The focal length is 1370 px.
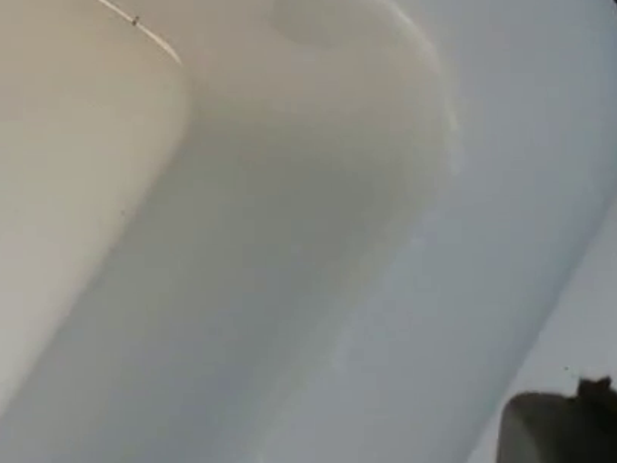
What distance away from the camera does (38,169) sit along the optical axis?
300 millimetres

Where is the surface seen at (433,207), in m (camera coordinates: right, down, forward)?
(0.015, -0.003, 0.166)

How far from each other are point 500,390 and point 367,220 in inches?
0.99

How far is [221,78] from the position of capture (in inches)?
11.45

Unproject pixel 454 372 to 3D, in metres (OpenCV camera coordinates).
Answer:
(0.017, 0.016, 0.167)

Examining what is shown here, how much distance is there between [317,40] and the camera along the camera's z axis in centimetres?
18.8

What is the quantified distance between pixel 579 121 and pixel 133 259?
157 mm

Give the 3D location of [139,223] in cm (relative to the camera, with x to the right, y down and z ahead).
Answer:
(-3.7, -0.2, 30.5)

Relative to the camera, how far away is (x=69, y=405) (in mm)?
307

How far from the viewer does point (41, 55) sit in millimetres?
297

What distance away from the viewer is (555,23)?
0.542 feet

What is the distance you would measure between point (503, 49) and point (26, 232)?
16.2 centimetres

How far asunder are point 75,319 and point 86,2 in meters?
0.071

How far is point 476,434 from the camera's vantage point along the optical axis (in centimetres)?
17.0

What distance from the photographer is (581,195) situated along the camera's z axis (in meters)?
0.167

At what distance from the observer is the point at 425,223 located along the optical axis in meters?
0.166
